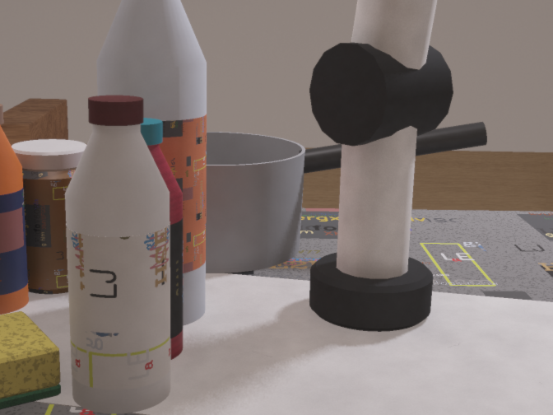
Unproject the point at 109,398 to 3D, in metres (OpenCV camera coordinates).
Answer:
(-0.095, 0.109, 0.485)

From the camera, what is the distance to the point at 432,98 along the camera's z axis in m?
0.598

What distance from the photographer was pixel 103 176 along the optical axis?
1.508 ft

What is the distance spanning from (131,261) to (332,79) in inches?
8.29

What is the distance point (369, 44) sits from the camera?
22.78 inches

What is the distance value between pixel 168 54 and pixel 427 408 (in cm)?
28.1

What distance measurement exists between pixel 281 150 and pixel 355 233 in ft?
0.788

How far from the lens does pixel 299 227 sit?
0.786 metres

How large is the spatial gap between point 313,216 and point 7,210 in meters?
0.385

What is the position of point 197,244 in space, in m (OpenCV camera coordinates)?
(-0.057, 0.027, 0.612)

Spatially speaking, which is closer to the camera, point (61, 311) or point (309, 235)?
point (61, 311)

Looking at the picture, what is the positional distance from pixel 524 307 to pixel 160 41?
0.349 meters

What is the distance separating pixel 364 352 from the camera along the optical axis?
1.891 ft

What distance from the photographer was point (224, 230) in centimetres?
72.0

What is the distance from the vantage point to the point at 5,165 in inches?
24.01

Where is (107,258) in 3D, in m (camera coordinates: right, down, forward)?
(-0.092, 0.028, 0.464)

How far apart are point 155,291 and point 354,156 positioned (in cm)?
19.4

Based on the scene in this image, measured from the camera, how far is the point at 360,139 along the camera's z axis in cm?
58.3

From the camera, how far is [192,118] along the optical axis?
0.584m
